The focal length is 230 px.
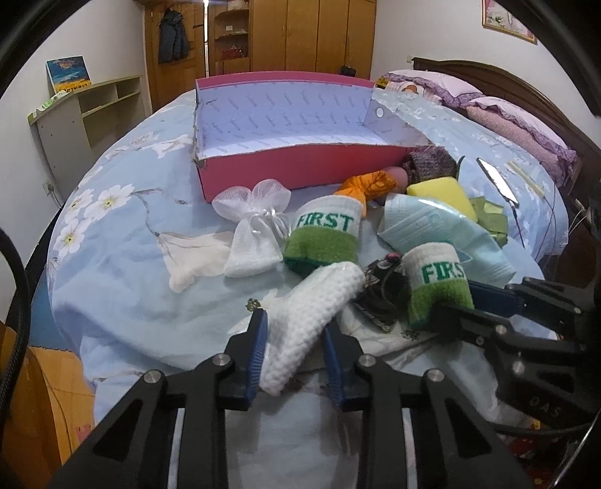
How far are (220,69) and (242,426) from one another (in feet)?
11.088

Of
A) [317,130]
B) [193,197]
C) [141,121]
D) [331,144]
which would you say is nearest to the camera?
[331,144]

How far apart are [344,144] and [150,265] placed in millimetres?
194

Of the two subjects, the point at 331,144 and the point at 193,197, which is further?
the point at 193,197

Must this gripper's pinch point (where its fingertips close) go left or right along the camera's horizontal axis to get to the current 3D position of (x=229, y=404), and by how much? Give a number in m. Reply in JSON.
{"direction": "left", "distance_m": 0.020}

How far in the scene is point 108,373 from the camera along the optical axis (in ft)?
0.338

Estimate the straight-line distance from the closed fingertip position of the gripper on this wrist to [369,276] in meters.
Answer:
0.055

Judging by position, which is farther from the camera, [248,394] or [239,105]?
[239,105]

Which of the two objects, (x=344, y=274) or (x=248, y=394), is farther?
(x=344, y=274)

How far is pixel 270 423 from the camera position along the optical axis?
0.313 ft

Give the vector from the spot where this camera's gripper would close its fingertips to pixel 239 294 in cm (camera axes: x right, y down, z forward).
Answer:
(-3.5, -1.0, 2.1)

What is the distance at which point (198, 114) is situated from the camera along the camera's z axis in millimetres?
235

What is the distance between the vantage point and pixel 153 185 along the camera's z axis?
208 mm

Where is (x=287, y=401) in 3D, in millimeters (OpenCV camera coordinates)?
(-2, 75, 103)

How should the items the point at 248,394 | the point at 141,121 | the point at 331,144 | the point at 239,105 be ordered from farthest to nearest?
the point at 141,121 > the point at 239,105 > the point at 331,144 > the point at 248,394

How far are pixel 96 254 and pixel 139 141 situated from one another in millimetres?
251

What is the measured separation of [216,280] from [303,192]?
120 mm

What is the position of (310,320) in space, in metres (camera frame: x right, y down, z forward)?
(0.009, 0.030, 0.105)

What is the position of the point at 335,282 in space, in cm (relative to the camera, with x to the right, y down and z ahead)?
(2.3, 1.3, 11.6)

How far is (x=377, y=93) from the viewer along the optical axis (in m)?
1.037

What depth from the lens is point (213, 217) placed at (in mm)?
190

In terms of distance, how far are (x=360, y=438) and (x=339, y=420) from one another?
0.016m

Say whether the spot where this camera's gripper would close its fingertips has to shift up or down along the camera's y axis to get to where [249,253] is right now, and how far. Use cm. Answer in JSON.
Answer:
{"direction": "up", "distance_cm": 3.7}

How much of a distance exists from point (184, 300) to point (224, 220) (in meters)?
0.077

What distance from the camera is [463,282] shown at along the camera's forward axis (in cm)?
11.2

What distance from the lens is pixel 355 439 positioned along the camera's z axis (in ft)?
0.286

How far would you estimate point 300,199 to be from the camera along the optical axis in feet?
0.694
